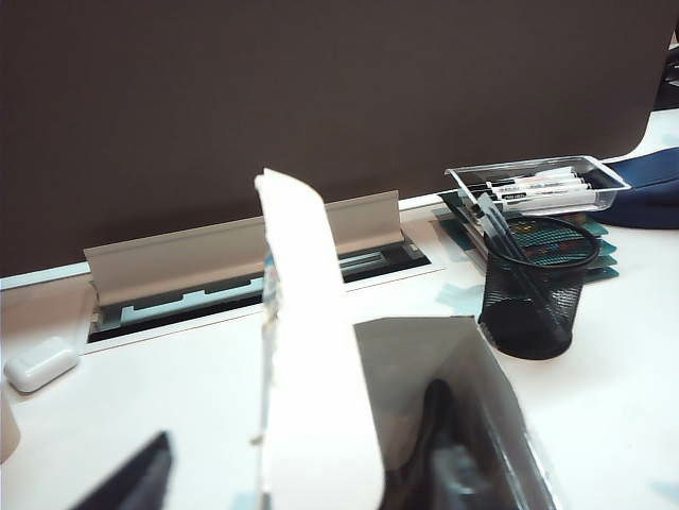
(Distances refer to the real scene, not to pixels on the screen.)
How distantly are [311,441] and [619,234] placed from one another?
2.007 ft

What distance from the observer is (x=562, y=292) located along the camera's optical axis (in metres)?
0.40

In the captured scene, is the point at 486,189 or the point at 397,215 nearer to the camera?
the point at 486,189

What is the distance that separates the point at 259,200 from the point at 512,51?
35.8 centimetres

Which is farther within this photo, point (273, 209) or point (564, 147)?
point (564, 147)

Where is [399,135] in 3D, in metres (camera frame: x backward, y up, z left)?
(-0.603, 0.151, -0.064)

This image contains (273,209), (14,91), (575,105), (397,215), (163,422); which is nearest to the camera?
(273,209)

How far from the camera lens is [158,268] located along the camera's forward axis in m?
0.55

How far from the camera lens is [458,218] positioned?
1.920 feet

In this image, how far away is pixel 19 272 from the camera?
550 mm

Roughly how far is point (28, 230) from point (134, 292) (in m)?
0.13

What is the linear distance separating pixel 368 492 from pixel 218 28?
500 millimetres

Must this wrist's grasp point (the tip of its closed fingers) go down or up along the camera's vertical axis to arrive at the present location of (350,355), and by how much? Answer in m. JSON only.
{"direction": "up", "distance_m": 0.018}

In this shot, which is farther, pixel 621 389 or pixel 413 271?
pixel 413 271

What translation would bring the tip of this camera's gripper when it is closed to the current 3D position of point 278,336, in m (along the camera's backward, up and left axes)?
(-0.002, 0.022, 0.005)

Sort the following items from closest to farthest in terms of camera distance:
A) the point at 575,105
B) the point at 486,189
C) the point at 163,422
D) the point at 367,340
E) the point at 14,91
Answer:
the point at 367,340 → the point at 163,422 → the point at 14,91 → the point at 486,189 → the point at 575,105

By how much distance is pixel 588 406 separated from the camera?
37.6 centimetres

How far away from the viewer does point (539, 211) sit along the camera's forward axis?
0.53 meters

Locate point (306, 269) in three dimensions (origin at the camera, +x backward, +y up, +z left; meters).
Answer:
(-0.118, -0.003, 0.010)

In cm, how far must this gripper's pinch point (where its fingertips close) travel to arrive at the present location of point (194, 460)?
30.3

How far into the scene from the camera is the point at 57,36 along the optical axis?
1.462 feet

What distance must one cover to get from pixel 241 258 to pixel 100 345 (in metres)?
0.18

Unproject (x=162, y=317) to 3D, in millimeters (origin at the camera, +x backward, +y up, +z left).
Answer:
(-506, -64, 195)

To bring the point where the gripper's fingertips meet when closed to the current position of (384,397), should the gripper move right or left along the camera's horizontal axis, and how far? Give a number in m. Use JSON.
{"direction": "right", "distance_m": 0.026}

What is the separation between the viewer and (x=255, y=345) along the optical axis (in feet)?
1.50

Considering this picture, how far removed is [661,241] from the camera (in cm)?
56.9

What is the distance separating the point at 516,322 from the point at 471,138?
0.30 metres
